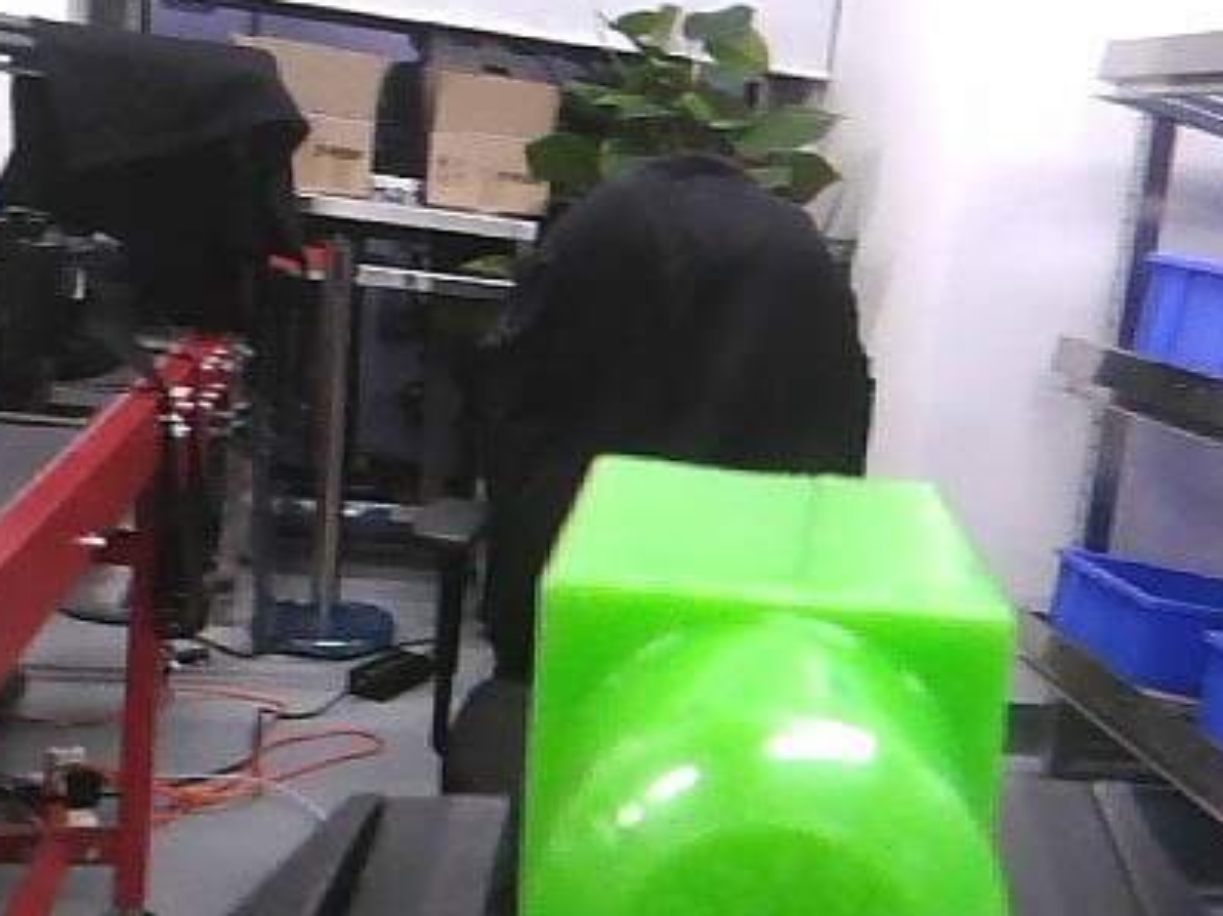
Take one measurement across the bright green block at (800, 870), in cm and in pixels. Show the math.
True size ≈ 2.7 cm
Edge pixels: (521, 858), (1003, 880)
Apparent size = √((1003 − 521)² + (880 − 858)²) = 483 px
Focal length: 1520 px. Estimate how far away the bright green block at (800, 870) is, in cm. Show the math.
Distance from the camera = focal length × true size ÷ apparent size = 1520 × 2.7 ÷ 483 = 8.5 cm
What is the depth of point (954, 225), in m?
2.794
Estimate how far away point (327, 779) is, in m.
2.455
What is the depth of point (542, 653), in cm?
9.7
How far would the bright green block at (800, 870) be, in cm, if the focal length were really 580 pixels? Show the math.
Distance from the camera = focal length × true size ÷ apparent size = 580 × 2.7 ÷ 483 = 3.2 cm
